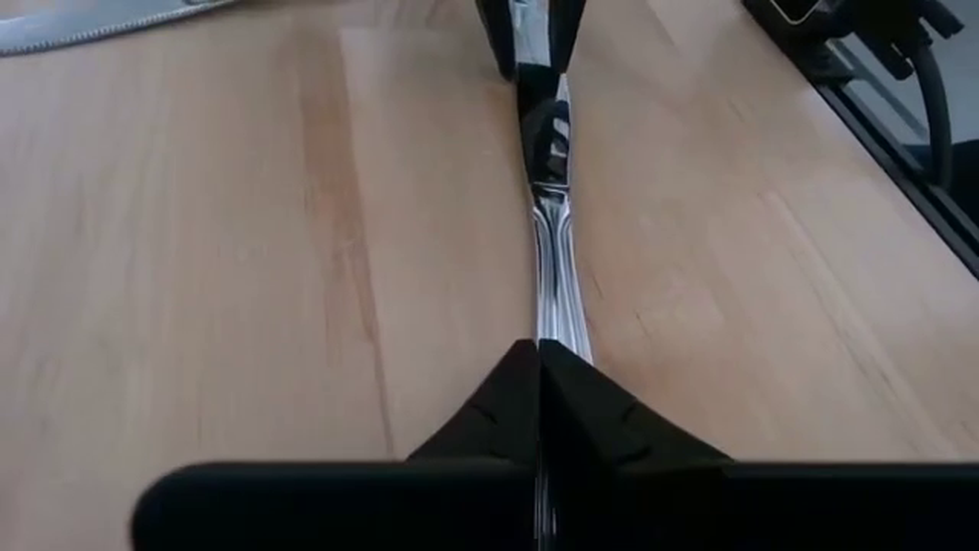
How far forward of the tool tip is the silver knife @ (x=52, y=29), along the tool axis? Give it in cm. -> 5.4cm along the approach axis.
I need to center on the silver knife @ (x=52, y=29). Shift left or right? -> The answer is left.
